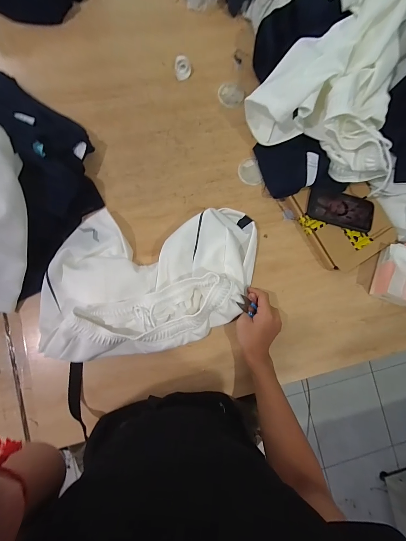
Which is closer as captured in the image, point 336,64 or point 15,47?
point 336,64

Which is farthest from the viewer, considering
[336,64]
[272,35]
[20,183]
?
[272,35]

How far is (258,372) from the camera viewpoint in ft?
1.647

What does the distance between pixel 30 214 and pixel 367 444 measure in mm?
1851

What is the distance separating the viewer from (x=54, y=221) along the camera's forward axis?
1.736 ft

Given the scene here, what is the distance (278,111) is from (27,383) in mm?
752

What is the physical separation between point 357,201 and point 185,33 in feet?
1.964

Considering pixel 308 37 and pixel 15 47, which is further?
pixel 15 47

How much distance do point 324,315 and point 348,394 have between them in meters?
1.140

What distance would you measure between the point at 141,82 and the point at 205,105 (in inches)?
6.33

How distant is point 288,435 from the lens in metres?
0.437

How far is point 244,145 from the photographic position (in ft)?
2.207

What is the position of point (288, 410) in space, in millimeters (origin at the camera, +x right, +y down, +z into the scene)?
(164, 272, 476)

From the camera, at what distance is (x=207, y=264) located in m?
0.572

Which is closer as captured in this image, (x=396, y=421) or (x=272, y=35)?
(x=272, y=35)

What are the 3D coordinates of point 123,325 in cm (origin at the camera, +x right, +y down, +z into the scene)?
(-17.0, 12.4, 54.7)

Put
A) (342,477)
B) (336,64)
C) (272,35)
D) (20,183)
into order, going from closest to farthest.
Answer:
(20,183) → (336,64) → (272,35) → (342,477)

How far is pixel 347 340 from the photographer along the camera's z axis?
1.986 ft

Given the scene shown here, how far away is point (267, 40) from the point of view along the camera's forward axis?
2.111ft

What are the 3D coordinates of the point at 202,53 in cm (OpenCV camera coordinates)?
(-0.3, -53.1, 71.9)

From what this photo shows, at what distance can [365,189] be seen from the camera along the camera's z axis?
0.653 meters

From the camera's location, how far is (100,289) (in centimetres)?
53.4

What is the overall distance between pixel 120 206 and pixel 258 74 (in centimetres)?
46.1
